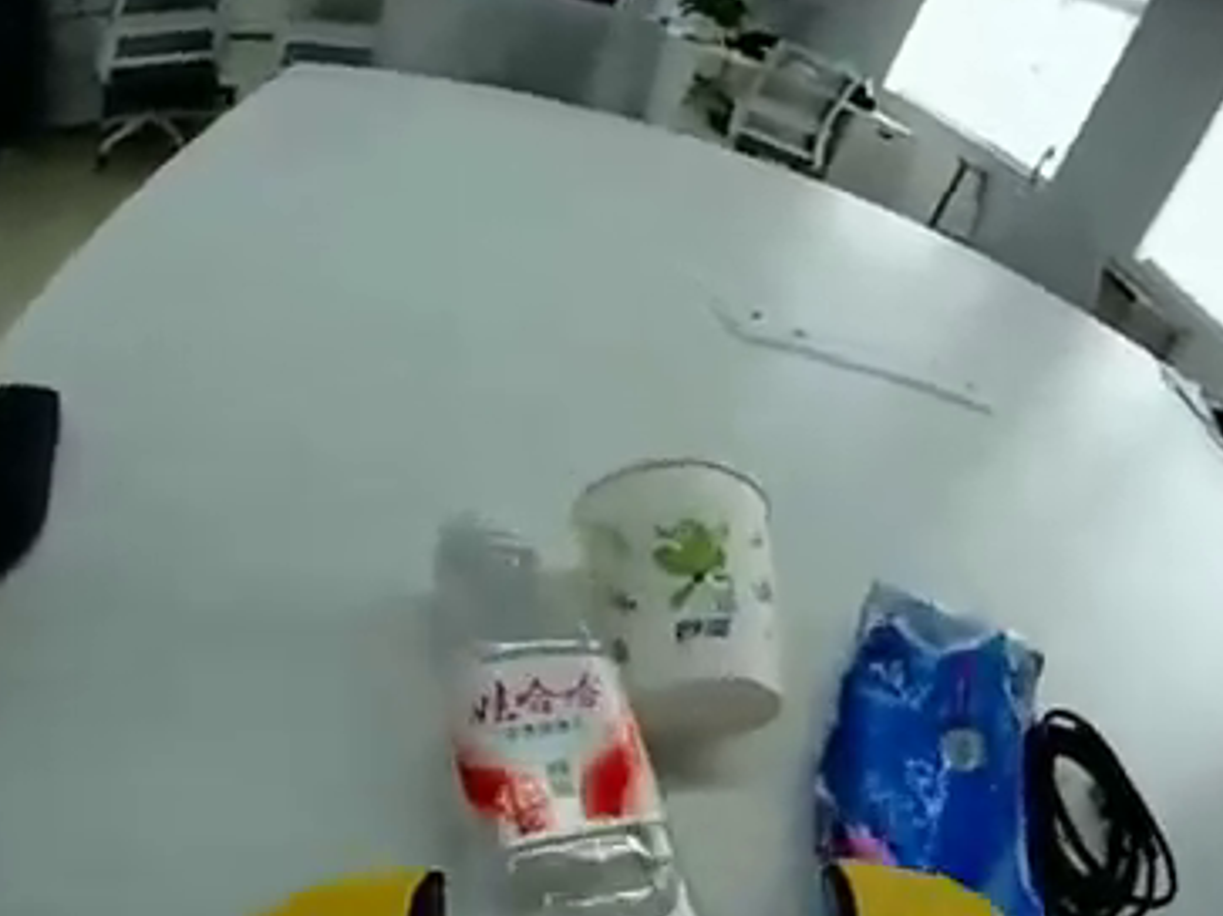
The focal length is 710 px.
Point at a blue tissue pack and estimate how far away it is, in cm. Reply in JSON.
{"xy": [928, 749], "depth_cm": 24.4}
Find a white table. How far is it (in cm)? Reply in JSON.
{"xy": [345, 335], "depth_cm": 32.8}
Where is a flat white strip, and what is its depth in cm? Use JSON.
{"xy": [857, 355], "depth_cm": 51.8}
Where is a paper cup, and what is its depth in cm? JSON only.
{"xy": [682, 591], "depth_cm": 21.3}
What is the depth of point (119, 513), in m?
0.216
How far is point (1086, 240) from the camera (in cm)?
137.7
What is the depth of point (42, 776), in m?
0.150
